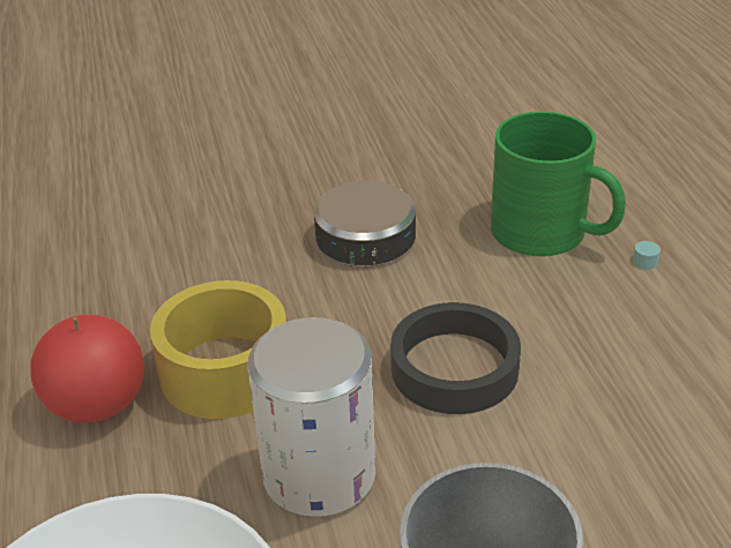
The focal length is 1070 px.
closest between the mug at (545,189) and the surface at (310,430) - The surface at (310,430)
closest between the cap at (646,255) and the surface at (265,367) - The surface at (265,367)
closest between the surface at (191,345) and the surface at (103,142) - The surface at (191,345)
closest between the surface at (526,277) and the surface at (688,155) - The surface at (526,277)
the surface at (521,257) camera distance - 884mm
